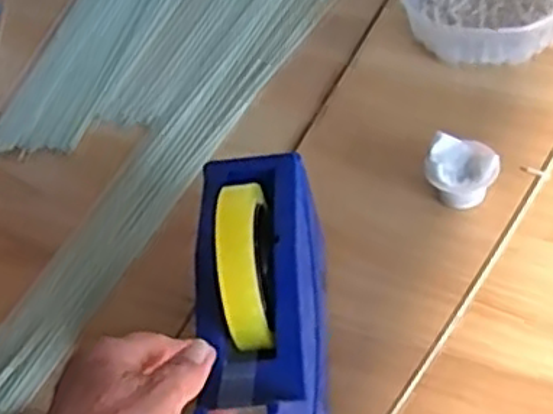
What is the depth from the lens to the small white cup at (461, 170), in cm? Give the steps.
Opposite edges: (427, 152), (495, 180)
True size across the line of sight: about 5.5 cm
Size in the image = sqrt((495 - 427)^2 + (180 - 152)^2) = 74 px
Focal length: about 830 px
Distance from the camera = focal length * true size / size in the image = 830 * 5.5 / 74 = 61.7 cm
